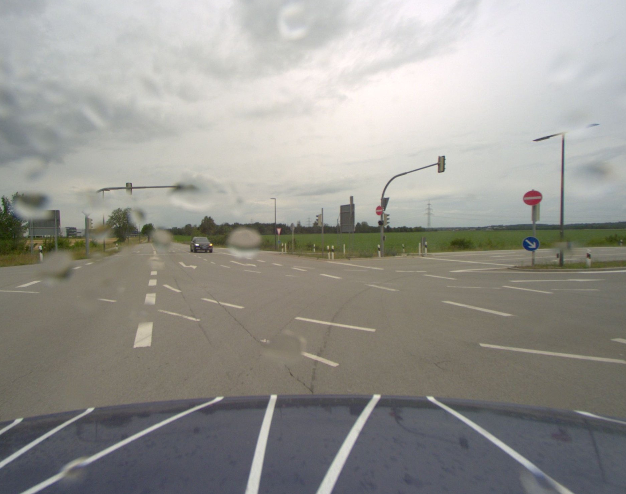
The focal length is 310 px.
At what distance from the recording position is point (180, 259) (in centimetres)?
2179

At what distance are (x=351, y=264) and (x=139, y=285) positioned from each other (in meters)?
12.6

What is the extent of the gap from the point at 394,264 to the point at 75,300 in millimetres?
16856

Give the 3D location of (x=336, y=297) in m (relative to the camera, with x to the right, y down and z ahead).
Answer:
(0.59, 1.39, 8.67)

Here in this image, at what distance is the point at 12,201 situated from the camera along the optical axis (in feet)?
81.9

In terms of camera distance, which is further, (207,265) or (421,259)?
(421,259)

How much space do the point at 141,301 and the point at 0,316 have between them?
2783mm

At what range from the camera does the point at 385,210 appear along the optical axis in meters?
24.7

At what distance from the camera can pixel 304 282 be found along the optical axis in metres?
11.3

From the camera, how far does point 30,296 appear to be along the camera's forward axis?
25.4 feet

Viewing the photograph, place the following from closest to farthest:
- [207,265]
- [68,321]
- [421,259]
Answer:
1. [68,321]
2. [207,265]
3. [421,259]

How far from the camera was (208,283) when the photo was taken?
1068 centimetres

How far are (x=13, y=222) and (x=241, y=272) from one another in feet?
87.8

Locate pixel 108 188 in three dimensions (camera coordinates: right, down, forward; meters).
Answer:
(-16.93, -4.83, 23.12)

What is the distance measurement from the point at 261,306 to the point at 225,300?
1.17 meters

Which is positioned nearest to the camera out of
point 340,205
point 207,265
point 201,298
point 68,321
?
point 68,321

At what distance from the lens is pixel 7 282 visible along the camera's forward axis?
992 centimetres

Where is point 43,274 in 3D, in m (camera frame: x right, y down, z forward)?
(-12.42, 1.25, 12.54)

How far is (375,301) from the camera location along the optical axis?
820 centimetres

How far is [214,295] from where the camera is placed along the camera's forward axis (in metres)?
8.46

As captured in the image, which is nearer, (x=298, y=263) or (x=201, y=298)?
(x=201, y=298)

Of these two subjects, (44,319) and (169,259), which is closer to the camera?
(44,319)

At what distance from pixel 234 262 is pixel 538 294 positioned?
15.4 meters
